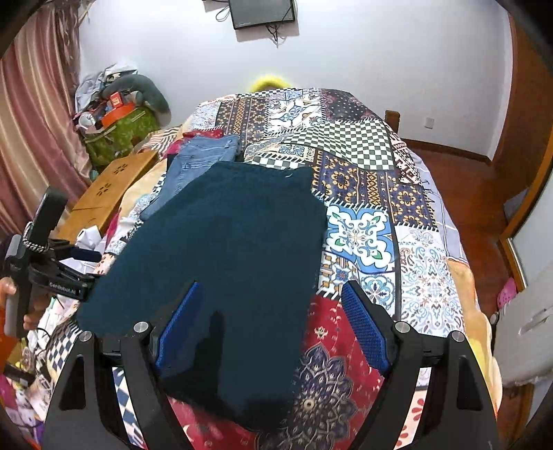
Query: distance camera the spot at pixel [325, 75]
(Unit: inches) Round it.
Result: Roughly 46 inches.
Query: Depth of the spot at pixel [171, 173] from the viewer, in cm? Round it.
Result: Roughly 51 centimeters.
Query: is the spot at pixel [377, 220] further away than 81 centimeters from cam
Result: No.
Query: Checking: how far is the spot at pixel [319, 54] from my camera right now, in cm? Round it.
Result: Roughly 104 centimeters.
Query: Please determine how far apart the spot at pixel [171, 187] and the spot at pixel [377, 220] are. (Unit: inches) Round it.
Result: Roughly 19 inches.
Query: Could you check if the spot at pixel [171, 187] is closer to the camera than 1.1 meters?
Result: Yes.
